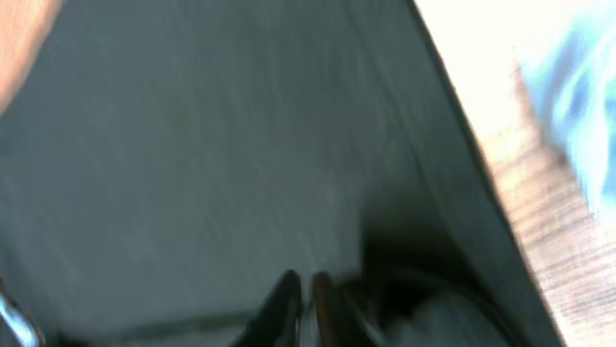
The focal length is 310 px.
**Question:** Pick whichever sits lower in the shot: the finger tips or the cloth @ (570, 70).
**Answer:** the finger tips

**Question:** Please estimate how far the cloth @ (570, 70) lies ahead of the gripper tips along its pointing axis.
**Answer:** 0.9 cm

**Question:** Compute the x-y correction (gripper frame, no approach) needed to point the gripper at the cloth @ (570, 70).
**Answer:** 6.6 cm right, 6.2 cm up

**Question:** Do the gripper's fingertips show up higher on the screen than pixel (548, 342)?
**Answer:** yes

